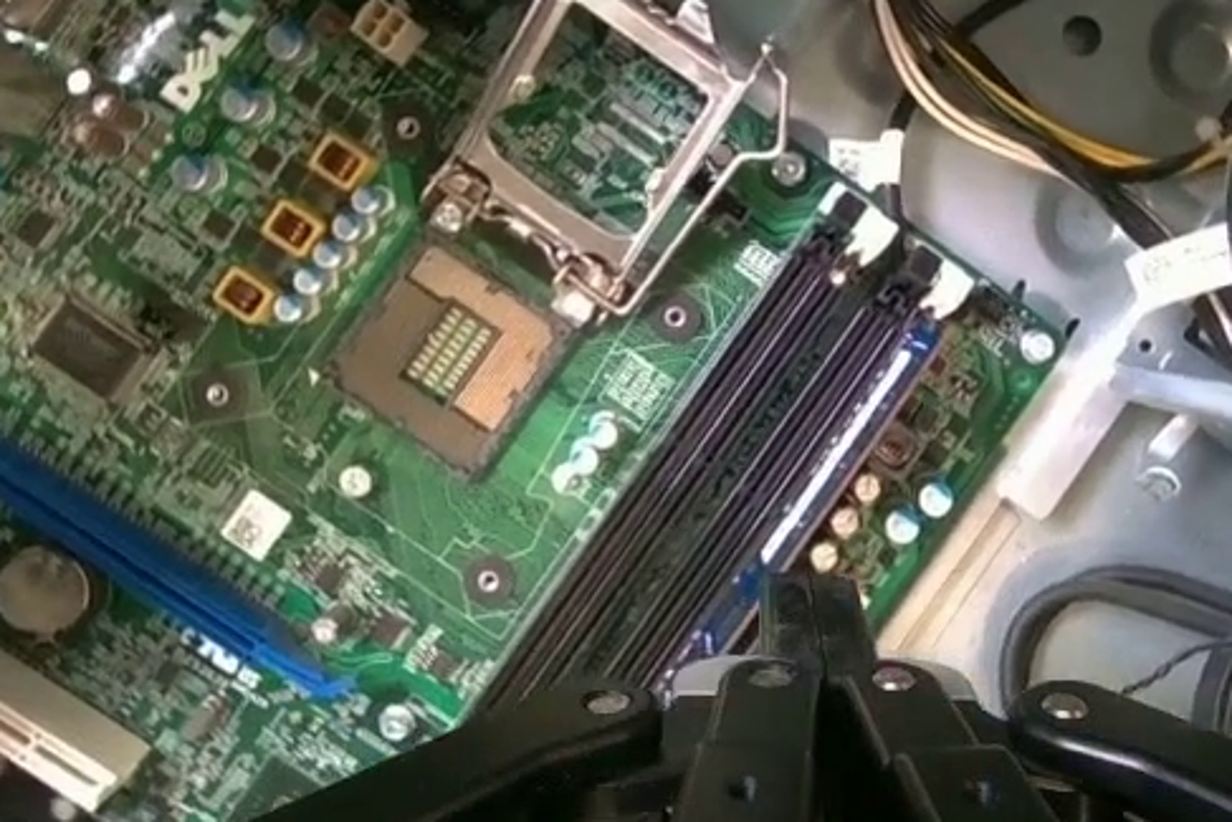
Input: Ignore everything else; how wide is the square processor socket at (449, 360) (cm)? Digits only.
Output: 4.0
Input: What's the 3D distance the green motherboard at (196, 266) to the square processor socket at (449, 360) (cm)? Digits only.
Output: 6.1
